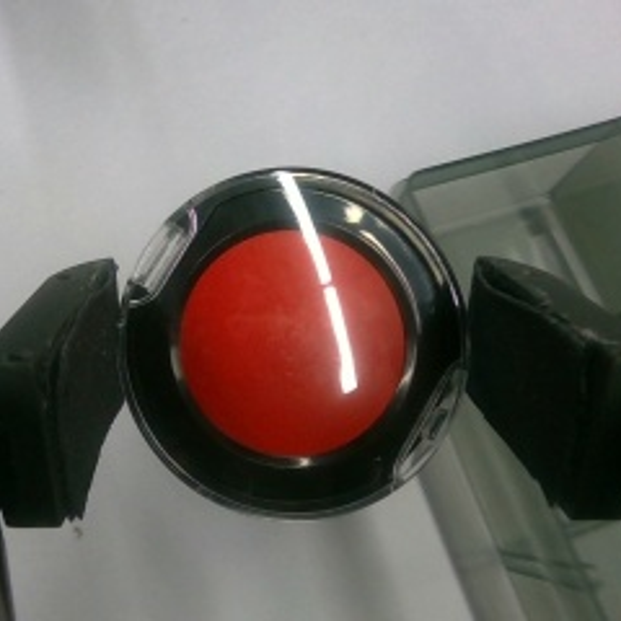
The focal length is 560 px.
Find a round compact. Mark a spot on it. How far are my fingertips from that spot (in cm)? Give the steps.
Where the fingertips would meet: pixel (297, 342), depth ≈ 11.2 cm
Round compact: pixel (293, 355), depth ≈ 8.8 cm
Ahead = object depth − fingertip depth = 8.8 − 11.2 = -2.4 cm
Right of the fingertips ≈ -0.2 cm
Down from the fingertips ≈ 0.1 cm
Straight-line distance = √(ahead² + right² + down²) = √((-2.4)² + (-0.2)² + 0.1²) = 2.4 cm
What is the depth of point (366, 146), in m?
0.19
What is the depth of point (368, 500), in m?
0.09
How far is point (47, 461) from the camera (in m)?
0.07
